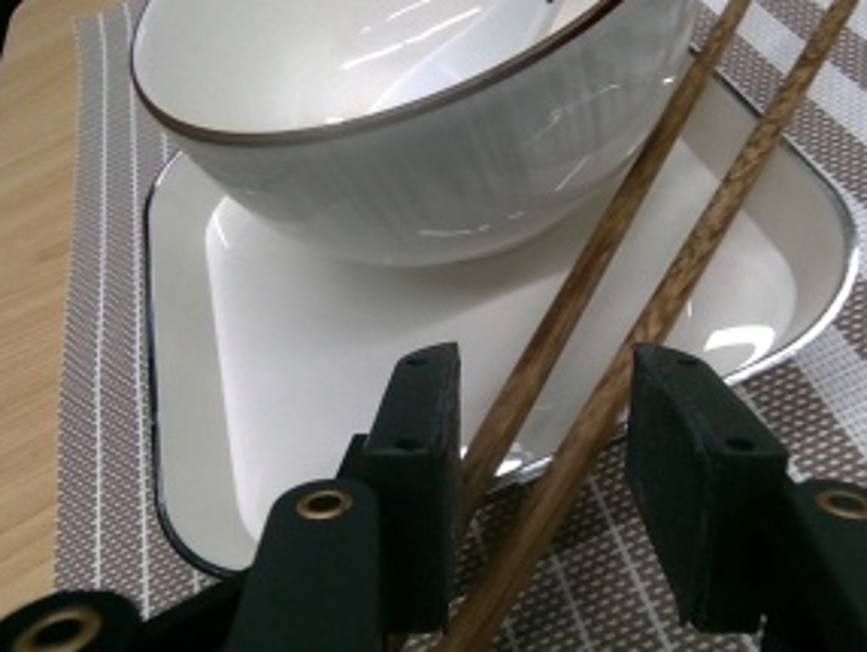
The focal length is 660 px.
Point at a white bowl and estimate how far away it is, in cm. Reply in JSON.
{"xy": [407, 125], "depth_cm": 9.7}
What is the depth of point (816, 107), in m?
0.167
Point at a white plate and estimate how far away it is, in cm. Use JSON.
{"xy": [286, 326], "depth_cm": 17.6}
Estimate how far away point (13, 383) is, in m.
0.199
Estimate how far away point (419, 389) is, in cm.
8.9
